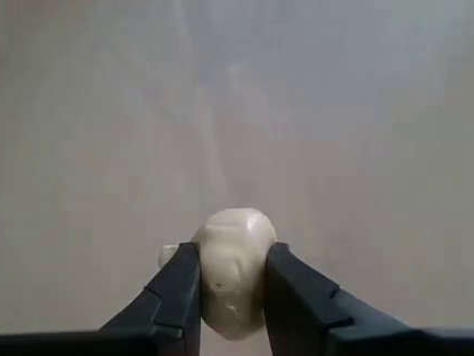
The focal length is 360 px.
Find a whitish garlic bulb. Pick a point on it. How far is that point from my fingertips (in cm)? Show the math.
Where the fingertips would meet: at (239, 259), depth ≈ 10.9 cm
Whitish garlic bulb: at (230, 247), depth ≈ 9.4 cm
Forward = object depth - fingertip depth = 9.4 - 10.9 = -1.5 cm
Right of the fingertips ≈ -0.4 cm
Down from the fingertips ≈ -0.6 cm
Total distance = sqrt(forward^2 + right^2 + down^2) = sqrt((-1.5)^2 + (-0.4)^2 + (-0.6)^2) = 1.7 cm
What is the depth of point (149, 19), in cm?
27.0
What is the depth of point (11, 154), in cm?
27.7
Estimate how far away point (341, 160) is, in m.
0.208
